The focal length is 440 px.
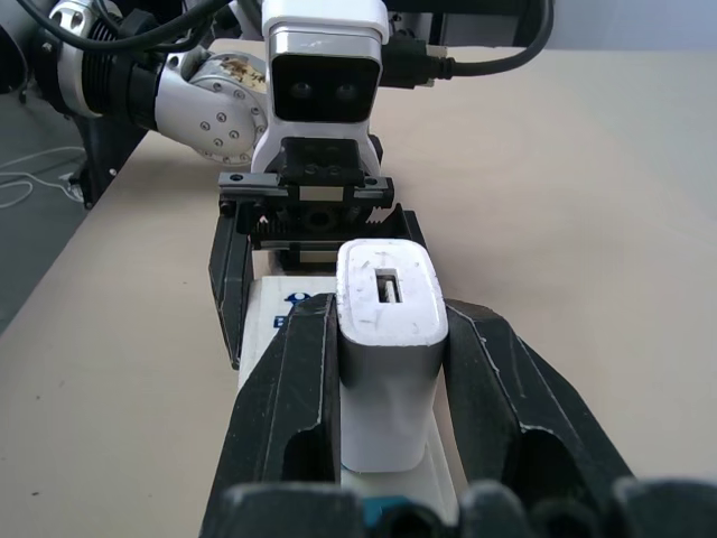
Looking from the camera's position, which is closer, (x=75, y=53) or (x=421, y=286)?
(x=421, y=286)

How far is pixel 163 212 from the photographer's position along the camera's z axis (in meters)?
0.28

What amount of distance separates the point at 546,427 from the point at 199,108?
0.865 ft

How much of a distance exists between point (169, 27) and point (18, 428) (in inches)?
6.59

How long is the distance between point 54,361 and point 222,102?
0.17 meters

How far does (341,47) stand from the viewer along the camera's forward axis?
0.531 ft

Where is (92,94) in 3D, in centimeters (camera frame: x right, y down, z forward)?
(-15.5, -10.3, 26.1)

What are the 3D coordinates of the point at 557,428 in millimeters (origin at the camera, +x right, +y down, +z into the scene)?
(28, 22, 60)

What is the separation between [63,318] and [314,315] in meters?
0.17

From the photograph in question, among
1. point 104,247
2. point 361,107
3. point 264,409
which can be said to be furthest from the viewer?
point 104,247

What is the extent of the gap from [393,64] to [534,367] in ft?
0.51

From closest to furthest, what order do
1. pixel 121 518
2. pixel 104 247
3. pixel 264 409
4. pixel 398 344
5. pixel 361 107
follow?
pixel 264 409 < pixel 398 344 < pixel 121 518 < pixel 361 107 < pixel 104 247

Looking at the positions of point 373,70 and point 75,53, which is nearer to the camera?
point 373,70

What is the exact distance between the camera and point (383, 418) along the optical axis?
10.1 cm

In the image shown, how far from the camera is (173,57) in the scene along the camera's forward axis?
0.26 m

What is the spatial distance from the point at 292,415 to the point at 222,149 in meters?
0.25

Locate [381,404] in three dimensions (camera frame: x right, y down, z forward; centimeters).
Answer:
(0.6, 3.0, 9.7)

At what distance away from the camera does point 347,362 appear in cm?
9.0

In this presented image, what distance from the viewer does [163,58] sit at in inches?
10.27

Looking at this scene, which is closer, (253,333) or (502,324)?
(502,324)

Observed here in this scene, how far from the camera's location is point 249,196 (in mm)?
192

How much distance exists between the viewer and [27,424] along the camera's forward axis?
0.16m

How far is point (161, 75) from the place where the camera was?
26.0cm
